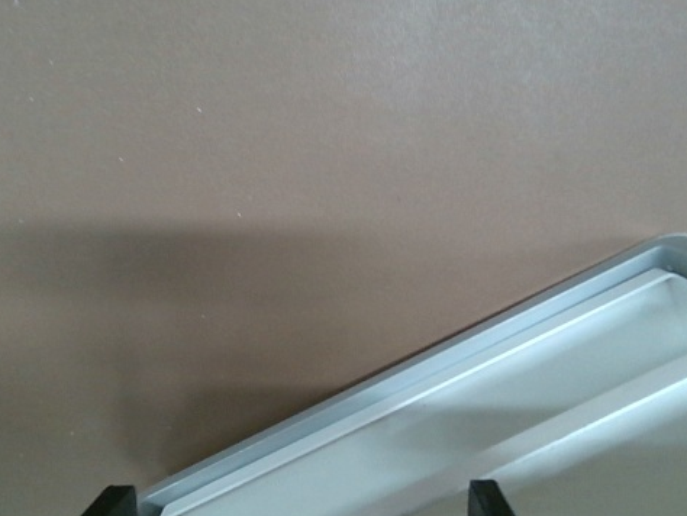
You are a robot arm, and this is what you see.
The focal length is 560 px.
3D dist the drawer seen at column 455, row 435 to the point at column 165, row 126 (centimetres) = 17.3
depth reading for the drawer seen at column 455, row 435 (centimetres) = 22.7
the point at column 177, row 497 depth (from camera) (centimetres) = 25.4
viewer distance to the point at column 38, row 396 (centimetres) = 26.0
